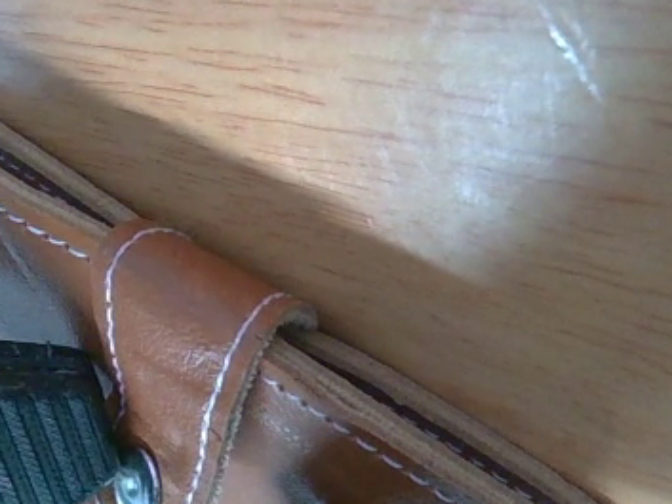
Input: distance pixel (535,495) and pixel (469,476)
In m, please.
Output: 0.01 m
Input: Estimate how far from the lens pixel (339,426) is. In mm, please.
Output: 75 mm
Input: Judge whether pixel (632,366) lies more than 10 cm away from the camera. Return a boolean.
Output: false
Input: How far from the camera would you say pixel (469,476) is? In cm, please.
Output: 7 cm
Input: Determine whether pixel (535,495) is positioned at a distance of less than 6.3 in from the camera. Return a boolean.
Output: true
